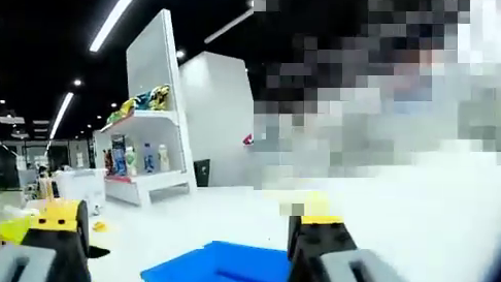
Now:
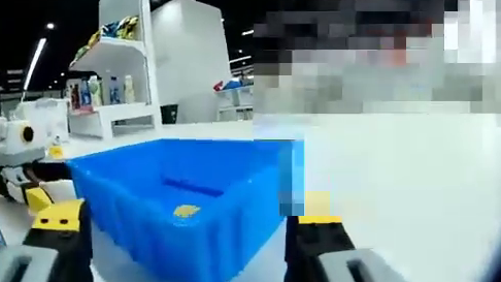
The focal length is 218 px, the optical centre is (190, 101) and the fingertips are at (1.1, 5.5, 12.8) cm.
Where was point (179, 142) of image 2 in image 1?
[230, 245]
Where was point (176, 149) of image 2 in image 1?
[228, 250]
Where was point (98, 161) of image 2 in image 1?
[163, 274]
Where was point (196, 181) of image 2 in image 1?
[249, 274]
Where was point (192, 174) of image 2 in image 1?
[244, 268]
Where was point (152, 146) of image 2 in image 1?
[205, 250]
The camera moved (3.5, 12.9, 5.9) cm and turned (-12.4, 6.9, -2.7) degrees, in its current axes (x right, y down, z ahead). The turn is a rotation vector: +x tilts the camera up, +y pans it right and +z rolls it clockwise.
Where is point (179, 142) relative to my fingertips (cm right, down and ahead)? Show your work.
Same point in image 1: (230, 245)
Lens distortion: too large to triangulate
Estimated depth: about 31.9 cm
Right of the camera = (x - centre x) * depth / focal length = (179 - 190) * 31.9 / 218 = -1.6 cm
Down from the camera = (y - centre y) * depth / focal length = (142 - 101) * 31.9 / 218 = 6.0 cm
Offset = (right, down, depth) - fingertips = (-1.6, 6.0, 31.9) - (1.1, 5.5, 12.8) = (-2.7, 0.5, 19.1) cm
Would the fingertips close on that exact spot? no
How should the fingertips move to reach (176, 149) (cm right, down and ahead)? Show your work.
Same point in image 1: (228, 250)
Lens distortion: too large to triangulate
Estimated depth: about 32.3 cm
Right of the camera = (x - centre x) * depth / focal length = (176 - 190) * 32.3 / 218 = -2.1 cm
Down from the camera = (y - centre y) * depth / focal length = (149 - 101) * 32.3 / 218 = 7.1 cm
Offset = (right, down, depth) - fingertips = (-2.1, 7.1, 32.3) - (1.1, 5.5, 12.8) = (-3.2, 1.6, 19.5) cm
Would the fingertips close on that exact spot? no
